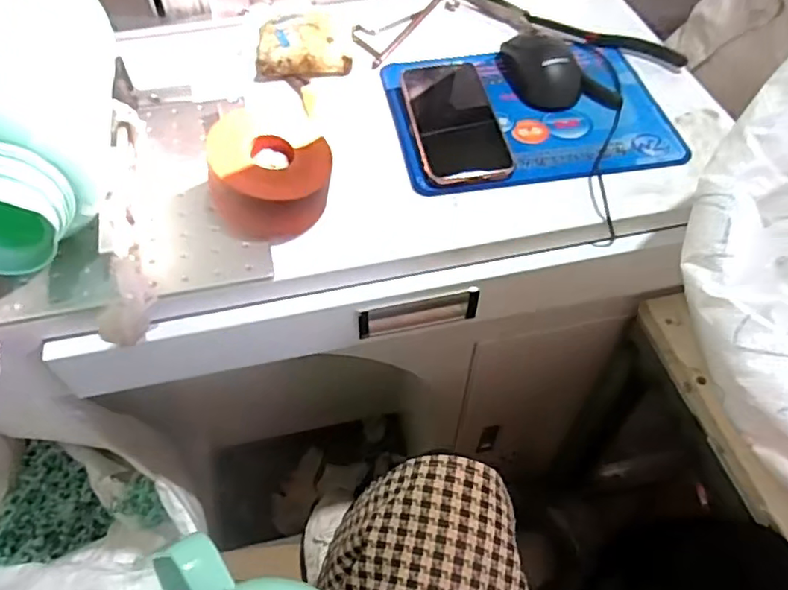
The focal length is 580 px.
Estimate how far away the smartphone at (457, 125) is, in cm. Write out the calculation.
Opposite edges: (435, 66), (475, 184)
True size parallel to the image plane ~ 11.8 cm
Size in the image = sqrt((475 - 435)**2 + (184 - 66)**2) = 125 px
Depth = focal length * true size / size in the image = 580 * 11.8 / 125 = 54.8 cm
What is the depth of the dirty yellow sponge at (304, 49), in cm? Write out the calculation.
Opposite edges: (256, 46), (353, 46)
True size parallel to the image plane ~ 10.3 cm
Size in the image = 353 - 256 = 97 px
Depth = focal length * true size / size in the image = 580 * 10.3 / 97 = 61.6 cm
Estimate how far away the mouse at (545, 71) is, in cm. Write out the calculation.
Opposite edges: (501, 71), (582, 71)
True size parallel to the image plane ~ 8.1 cm
Size in the image = 582 - 501 = 81 px
Depth = focal length * true size / size in the image = 580 * 8.1 / 81 = 58.0 cm
